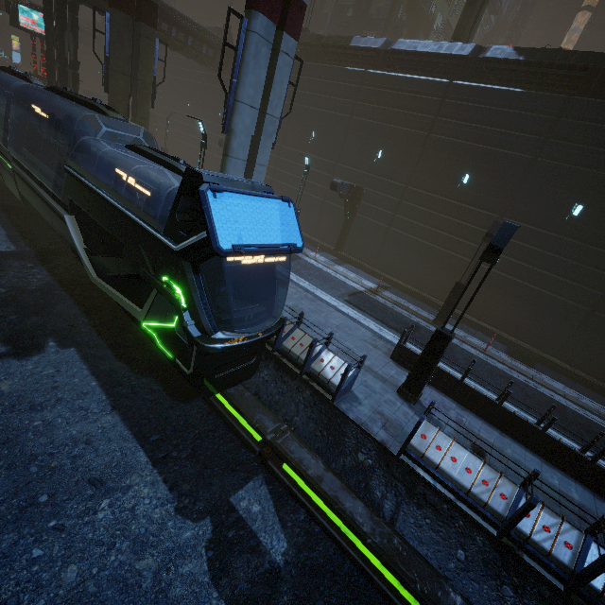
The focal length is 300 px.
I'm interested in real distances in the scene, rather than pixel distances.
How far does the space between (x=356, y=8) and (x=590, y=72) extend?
25.0 meters

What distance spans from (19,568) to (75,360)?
15.9 ft

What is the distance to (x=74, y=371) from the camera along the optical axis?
26.2ft

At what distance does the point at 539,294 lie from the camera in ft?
54.7

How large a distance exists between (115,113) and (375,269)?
17.3 meters

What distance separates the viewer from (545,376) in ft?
46.5

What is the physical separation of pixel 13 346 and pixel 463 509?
11788mm

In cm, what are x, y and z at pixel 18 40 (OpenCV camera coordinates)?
(-5854, -5406, 6234)

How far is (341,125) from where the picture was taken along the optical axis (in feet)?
72.9

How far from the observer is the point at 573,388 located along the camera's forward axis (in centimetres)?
1395

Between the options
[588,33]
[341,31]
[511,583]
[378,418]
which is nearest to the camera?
[511,583]

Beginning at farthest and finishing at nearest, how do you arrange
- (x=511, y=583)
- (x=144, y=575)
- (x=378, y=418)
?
(x=378, y=418) → (x=511, y=583) → (x=144, y=575)

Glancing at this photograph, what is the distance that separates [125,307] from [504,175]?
19.8m

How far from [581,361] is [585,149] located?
1076 centimetres

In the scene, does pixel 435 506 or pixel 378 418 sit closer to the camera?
pixel 435 506

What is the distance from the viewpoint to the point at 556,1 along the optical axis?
55531 millimetres

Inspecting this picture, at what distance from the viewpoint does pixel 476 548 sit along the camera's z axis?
6254 millimetres

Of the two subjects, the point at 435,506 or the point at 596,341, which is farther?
the point at 596,341

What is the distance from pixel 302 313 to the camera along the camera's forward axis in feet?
31.4

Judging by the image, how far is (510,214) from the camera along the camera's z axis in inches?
672

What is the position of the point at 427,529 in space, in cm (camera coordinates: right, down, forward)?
(273, 495, 659)

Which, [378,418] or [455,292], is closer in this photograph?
[378,418]

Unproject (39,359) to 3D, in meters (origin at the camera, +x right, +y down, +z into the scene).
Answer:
(-6.96, 1.51, 7.99)
